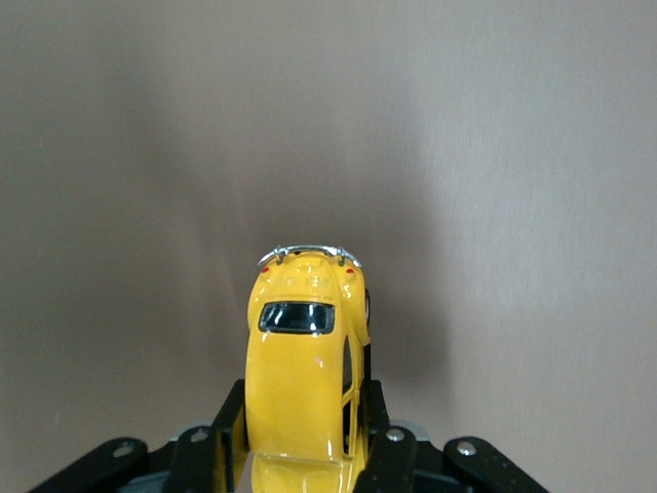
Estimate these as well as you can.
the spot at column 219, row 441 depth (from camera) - 12 centimeters
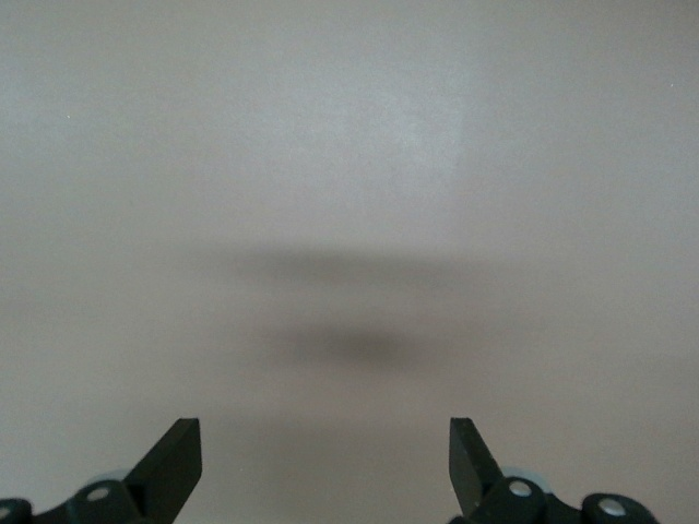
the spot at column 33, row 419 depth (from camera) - 47 centimeters
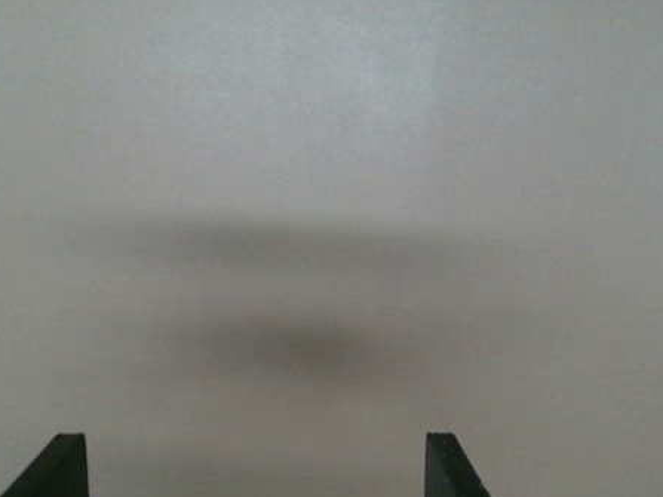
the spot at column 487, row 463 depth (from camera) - 47 centimeters
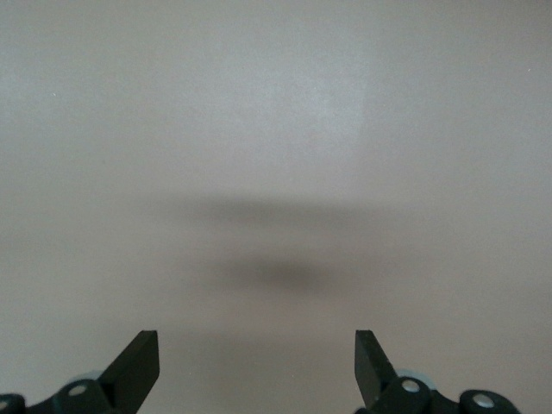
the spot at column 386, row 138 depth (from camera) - 41 centimeters
